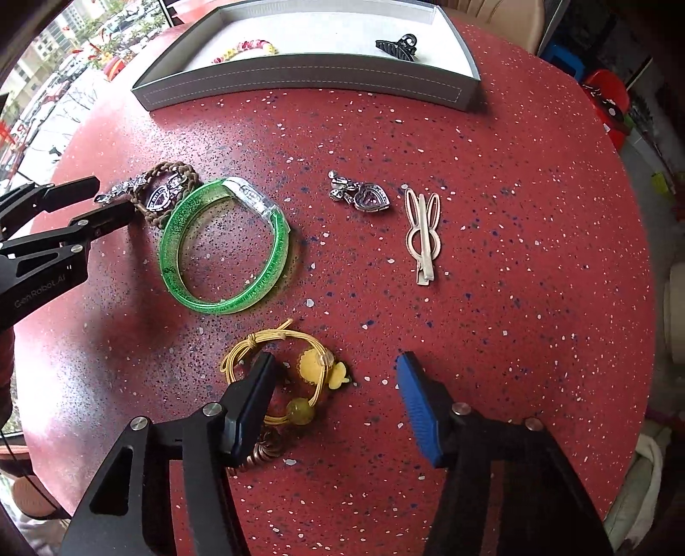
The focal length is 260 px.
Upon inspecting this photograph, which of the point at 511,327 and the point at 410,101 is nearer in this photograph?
the point at 511,327

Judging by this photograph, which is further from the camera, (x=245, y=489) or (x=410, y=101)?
(x=410, y=101)

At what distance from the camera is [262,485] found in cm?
11.2

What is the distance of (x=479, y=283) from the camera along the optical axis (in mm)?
130

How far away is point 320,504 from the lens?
110 mm

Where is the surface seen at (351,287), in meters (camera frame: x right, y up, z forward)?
(0.008, 0.002, 0.130)

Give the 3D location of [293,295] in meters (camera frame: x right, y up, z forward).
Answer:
(-0.021, -0.002, 0.130)

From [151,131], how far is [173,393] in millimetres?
210

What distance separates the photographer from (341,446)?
0.384 feet

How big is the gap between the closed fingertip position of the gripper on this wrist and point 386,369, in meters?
0.025

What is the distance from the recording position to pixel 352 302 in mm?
129

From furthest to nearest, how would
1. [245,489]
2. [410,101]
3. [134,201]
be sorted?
[410,101]
[134,201]
[245,489]

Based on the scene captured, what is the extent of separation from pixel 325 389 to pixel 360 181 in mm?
114

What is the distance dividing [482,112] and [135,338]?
302 mm

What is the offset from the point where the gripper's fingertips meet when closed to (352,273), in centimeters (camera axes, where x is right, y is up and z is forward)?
(0.7, 4.6, 0.2)

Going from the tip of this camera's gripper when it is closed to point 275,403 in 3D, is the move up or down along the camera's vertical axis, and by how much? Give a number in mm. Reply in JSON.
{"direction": "down", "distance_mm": 19}

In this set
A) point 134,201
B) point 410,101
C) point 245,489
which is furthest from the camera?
point 410,101

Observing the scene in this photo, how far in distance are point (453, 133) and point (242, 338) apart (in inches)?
7.45

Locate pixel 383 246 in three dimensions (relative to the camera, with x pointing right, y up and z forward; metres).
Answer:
(0.025, 0.024, 0.134)

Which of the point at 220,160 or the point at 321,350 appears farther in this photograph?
the point at 220,160

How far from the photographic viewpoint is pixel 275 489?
0.368 ft

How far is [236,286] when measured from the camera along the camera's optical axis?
0.429ft

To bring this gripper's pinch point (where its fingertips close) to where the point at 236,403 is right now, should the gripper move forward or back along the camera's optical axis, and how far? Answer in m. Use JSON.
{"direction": "back", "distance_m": 0.050}

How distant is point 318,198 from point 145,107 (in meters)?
0.210

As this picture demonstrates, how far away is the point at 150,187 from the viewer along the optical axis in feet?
0.461

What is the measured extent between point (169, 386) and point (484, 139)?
26.5 centimetres

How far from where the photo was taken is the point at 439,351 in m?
0.125
